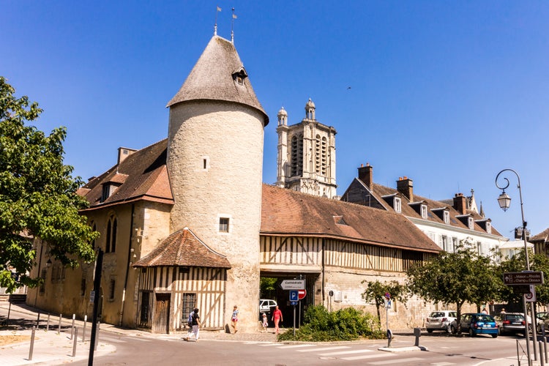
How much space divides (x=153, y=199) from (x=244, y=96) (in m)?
6.57

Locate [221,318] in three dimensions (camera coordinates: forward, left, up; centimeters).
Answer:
(2112, 225, -572)

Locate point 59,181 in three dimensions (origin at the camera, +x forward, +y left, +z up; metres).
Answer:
(19.08, 8.22, 0.04)

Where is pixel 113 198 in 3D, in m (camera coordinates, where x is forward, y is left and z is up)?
(25.06, 8.12, -0.75)

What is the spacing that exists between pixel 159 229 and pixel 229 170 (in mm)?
4084

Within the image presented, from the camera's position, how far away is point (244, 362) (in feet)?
39.7

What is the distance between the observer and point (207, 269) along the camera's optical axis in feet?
68.7

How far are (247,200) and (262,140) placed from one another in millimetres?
3548

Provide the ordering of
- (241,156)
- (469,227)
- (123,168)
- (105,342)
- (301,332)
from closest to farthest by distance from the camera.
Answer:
(105,342)
(301,332)
(241,156)
(123,168)
(469,227)

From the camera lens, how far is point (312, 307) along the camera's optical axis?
2055 cm

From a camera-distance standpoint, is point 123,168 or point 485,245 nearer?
point 123,168

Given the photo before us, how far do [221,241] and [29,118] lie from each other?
30.1 ft

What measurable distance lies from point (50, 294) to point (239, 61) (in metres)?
17.4

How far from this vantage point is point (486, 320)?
939 inches

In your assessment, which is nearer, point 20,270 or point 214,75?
point 20,270

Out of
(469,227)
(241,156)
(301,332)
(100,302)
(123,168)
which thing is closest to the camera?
(100,302)

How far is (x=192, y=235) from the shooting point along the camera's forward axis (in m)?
22.1

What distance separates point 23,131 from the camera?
18219 mm

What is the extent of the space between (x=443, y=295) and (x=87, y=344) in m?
17.1

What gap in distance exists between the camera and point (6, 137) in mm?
17203

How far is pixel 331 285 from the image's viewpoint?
81.5ft

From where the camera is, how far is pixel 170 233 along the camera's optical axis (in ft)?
74.0

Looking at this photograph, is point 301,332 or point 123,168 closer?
point 301,332
